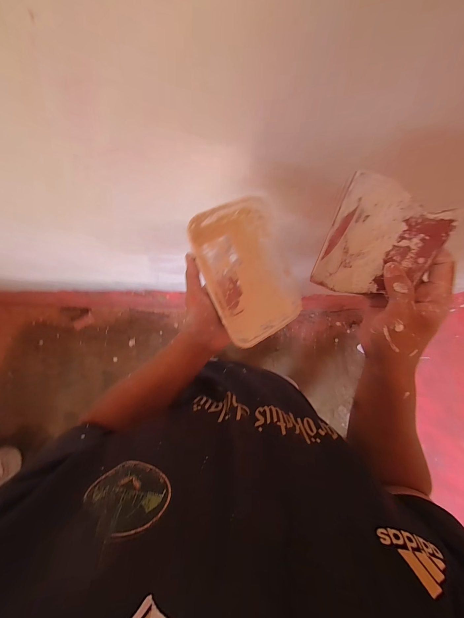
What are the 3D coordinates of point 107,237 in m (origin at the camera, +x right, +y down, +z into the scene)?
(-0.818, -0.466, 1.692)

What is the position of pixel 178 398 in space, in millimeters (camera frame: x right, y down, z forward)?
(-86, 144, 418)

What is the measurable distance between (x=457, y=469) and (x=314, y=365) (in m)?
0.717

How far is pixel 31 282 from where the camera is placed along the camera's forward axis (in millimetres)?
1532

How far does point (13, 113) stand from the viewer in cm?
109.5

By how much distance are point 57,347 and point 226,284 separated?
1442mm

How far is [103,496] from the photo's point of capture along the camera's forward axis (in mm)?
197

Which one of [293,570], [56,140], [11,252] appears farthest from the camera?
[11,252]

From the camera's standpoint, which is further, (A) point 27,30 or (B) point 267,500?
(A) point 27,30

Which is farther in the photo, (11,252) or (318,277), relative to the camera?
(11,252)

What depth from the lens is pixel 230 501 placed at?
1.328ft

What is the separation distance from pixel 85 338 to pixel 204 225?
1.388 m

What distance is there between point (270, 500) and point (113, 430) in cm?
26.5

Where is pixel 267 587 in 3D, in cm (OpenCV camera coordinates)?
(4.7, 37.1, 34.5)

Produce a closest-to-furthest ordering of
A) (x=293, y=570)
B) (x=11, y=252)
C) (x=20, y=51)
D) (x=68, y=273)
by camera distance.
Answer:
1. (x=293, y=570)
2. (x=20, y=51)
3. (x=11, y=252)
4. (x=68, y=273)

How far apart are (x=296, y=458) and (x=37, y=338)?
155.3 centimetres

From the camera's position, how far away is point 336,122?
1.322 m

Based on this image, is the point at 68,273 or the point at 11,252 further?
the point at 68,273

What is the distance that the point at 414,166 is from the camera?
117.6 centimetres

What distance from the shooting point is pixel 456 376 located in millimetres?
1040

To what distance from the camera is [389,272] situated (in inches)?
10.52

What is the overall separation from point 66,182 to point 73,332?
78.9cm

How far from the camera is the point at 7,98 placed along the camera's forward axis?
103.9cm
